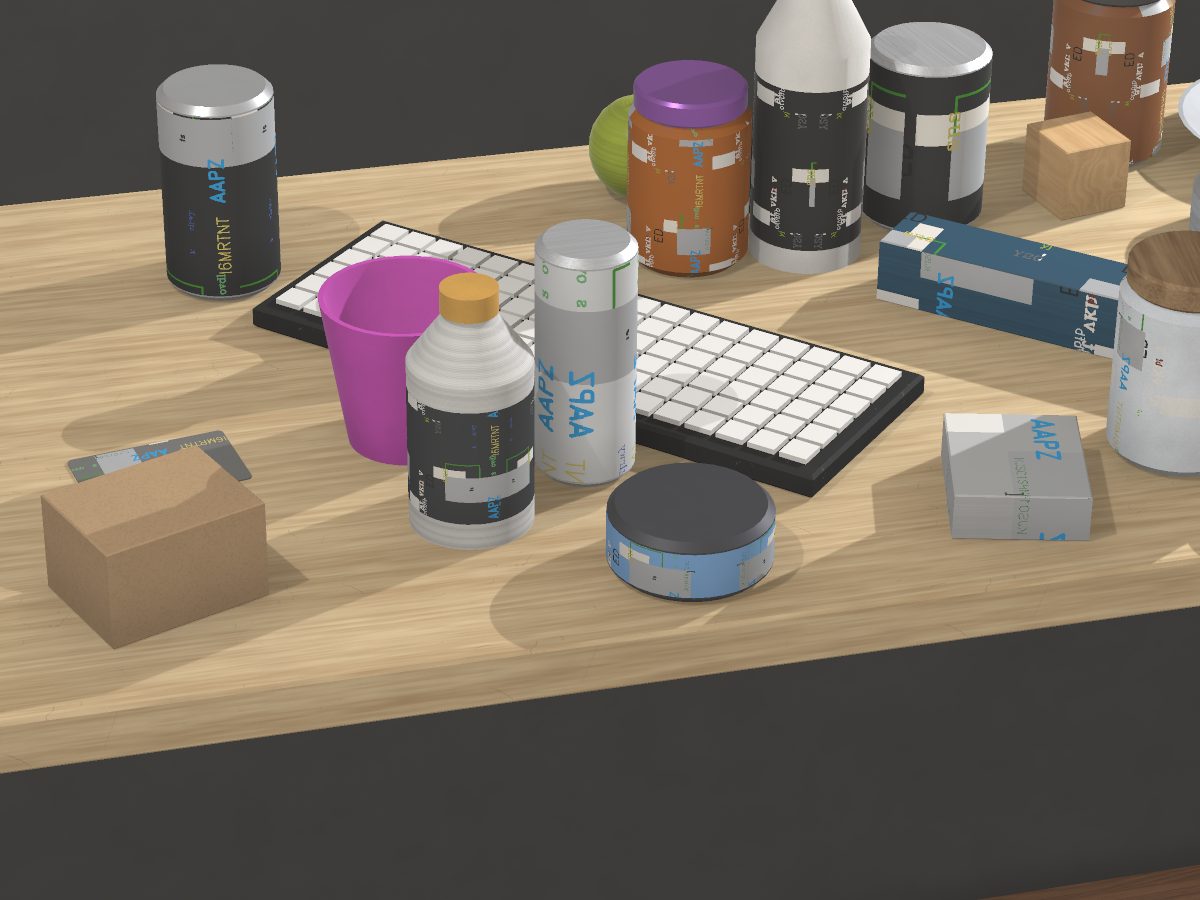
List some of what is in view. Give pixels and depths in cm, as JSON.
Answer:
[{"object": "box", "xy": [1015, 477], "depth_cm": 177.1}, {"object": "bottle", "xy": [470, 422], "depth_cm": 171.8}]

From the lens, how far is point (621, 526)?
1.714 meters

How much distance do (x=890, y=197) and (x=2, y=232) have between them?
20.82 inches

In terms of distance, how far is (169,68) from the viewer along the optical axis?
2.261 m

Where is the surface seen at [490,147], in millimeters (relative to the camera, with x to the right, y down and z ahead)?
(-74, -206, 2350)

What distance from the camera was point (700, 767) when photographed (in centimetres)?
266.1

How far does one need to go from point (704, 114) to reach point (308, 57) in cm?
41.5

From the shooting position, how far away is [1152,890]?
281.3cm

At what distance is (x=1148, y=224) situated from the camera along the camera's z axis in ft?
6.824

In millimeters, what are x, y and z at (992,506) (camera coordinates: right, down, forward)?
(200, 29, 1758)

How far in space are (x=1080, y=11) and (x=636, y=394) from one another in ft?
1.408

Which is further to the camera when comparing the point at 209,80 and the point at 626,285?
the point at 209,80

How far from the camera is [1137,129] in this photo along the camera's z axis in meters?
2.128

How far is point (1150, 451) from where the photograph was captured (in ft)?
5.957

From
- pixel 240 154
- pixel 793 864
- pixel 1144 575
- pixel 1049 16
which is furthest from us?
pixel 793 864

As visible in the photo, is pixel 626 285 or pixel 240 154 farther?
pixel 240 154

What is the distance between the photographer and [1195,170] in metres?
2.145

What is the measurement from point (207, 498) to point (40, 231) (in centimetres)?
42.3
